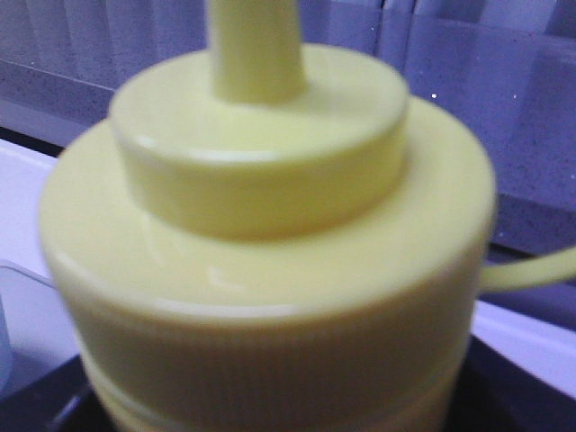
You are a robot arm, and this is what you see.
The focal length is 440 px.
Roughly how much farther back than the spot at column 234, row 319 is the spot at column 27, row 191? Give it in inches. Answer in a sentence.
The spot at column 27, row 191 is farther from the camera than the spot at column 234, row 319 by 14.6 inches.
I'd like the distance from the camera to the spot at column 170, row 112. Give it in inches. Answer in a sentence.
From the viewpoint of this photo, the spot at column 170, row 112 is 2.6 inches away.
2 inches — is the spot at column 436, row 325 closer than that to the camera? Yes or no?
no
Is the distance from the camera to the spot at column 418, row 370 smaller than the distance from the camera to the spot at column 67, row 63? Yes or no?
yes
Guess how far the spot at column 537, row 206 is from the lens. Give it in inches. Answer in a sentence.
The estimated depth of the spot at column 537, row 206 from the camera is 10.9 inches.
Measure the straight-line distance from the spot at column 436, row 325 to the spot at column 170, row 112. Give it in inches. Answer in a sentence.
The actual distance between the spot at column 436, row 325 and the spot at column 170, row 112 is close to 1.9 inches.
